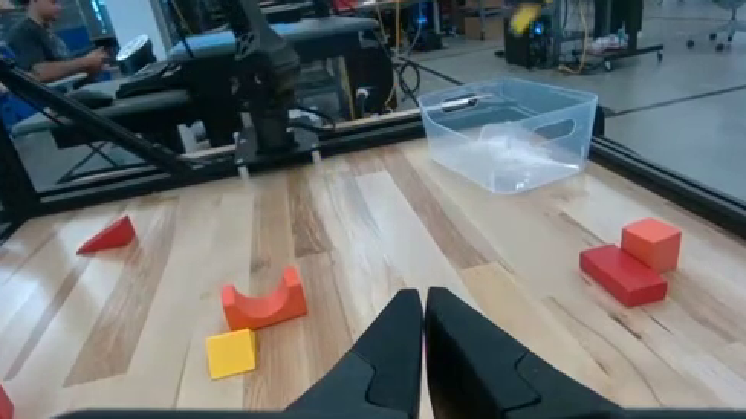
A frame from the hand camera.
If a detector's box for the yellow block at <233, 350> landed squarely on the orange cube at <650, 237>, is the box displaced to the left or right of where it belongs?
[a] right
[b] left
Answer: [a] right
Suppose the orange cube at <650, 237> is pushed on its left side, camera view. Does it slide toward the yellow block at <233, 350>?
[a] no
[b] yes
Answer: [a] no
To centre the red-orange arch block at <252, 312> in the frame, would a right or left pan of the camera help?
[a] right
[b] left
Answer: [b] left
Pushing it toward the image centre, which direction does the red-orange arch block at <252, 312> go: left or right?
[a] left
[b] right
Answer: [b] right
